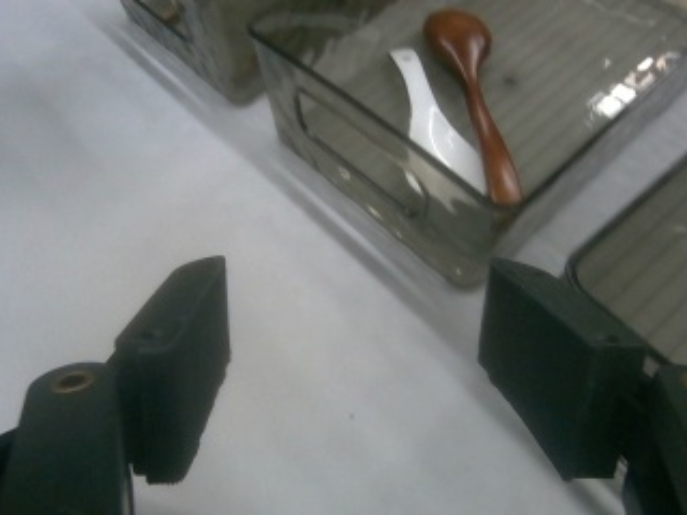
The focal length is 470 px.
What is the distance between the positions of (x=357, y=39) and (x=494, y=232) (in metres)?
0.188

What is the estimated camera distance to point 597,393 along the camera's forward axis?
0.071 m

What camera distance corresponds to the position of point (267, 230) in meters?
0.253

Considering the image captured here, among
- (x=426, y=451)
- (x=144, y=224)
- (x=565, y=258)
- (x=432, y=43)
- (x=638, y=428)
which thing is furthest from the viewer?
(x=432, y=43)

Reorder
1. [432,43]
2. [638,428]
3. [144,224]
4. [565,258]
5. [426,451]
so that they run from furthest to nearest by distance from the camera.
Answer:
1. [432,43]
2. [144,224]
3. [565,258]
4. [426,451]
5. [638,428]

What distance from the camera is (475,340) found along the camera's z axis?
22.1 centimetres

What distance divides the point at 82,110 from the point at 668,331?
0.358m

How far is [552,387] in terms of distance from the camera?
0.255ft

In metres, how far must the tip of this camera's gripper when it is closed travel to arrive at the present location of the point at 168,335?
0.053

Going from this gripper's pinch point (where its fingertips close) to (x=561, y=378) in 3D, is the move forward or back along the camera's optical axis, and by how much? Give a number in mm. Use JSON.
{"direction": "back", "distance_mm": 37}

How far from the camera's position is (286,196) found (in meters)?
0.263

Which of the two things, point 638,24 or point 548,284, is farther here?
point 638,24

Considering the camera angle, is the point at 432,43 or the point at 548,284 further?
the point at 432,43

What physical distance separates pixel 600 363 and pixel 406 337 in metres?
0.155

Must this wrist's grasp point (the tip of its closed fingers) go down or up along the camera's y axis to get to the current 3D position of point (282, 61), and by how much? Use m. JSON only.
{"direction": "up", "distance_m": 0.097}

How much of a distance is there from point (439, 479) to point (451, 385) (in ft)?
0.131

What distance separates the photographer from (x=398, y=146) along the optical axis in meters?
0.184

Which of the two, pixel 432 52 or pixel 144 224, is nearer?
pixel 144 224

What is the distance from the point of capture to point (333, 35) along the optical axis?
0.294 metres

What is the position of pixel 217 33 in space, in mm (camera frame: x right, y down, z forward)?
(-68, -121, 247)

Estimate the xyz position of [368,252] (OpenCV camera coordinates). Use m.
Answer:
(0.012, -0.003, 0.245)

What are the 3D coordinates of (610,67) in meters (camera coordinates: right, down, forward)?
(0.163, -0.116, 0.295)

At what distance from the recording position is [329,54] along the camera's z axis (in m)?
0.296

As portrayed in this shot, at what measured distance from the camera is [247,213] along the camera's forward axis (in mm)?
259

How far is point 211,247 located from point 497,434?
16.6cm

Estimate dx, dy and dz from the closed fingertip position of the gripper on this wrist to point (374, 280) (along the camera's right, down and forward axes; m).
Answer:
(0.014, 0.003, 0.125)

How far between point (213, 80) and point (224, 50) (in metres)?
0.041
